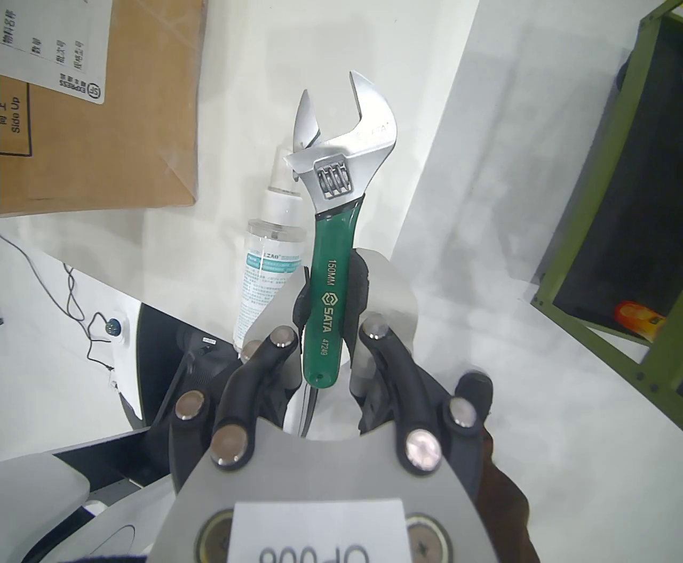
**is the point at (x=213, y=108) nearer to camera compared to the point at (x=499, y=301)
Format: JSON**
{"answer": true}

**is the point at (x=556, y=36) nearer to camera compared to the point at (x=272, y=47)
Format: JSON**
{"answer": false}

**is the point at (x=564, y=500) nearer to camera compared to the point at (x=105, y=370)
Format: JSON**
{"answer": true}

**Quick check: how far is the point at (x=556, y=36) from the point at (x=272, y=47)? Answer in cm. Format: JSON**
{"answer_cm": 80.3}

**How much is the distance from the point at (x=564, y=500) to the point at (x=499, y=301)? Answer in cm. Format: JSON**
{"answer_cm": 83.8}

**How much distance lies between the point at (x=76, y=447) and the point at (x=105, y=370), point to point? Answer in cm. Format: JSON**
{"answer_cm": 102.9}

